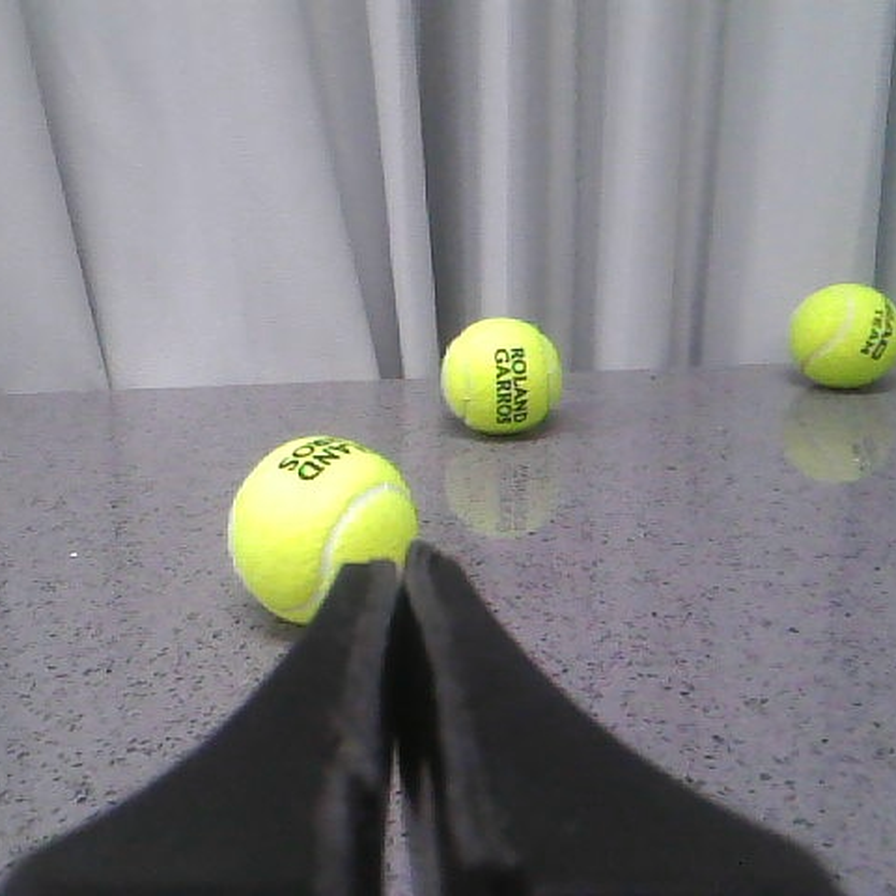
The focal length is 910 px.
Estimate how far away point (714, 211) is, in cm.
66.1
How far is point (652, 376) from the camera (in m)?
0.642
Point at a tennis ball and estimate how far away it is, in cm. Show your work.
Pixel: (323, 504)
Edges: (236, 569), (396, 469)
Apparent size = sqrt((396 - 236)^2 + (569 - 469)^2) = 189 px
Real size ≈ 6.6 cm
Distance = focal length * real size / apparent size = 910 * 6.6 / 189 = 31.8 cm
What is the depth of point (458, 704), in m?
0.081
